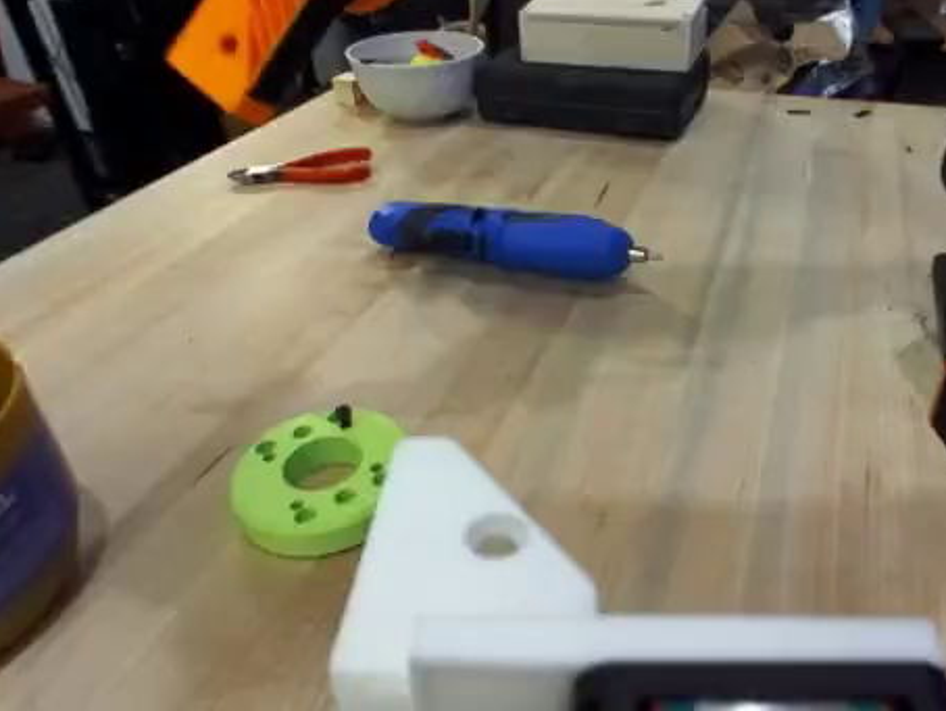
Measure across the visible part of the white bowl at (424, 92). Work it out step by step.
Actual size: about 12.4 cm
Opposite edges: (355, 76), (471, 76)
Size in pixels = 471 - 355 = 116 px
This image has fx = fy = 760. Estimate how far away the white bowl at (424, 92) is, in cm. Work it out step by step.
Depth = focal length * actual size / size in pixels = 760 * 12.4 / 116 = 81.2 cm
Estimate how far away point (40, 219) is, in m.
2.81
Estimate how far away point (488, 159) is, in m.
0.76
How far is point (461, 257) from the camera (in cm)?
57.7
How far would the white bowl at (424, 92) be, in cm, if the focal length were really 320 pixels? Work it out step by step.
Depth = focal length * actual size / size in pixels = 320 * 12.4 / 116 = 34.2 cm
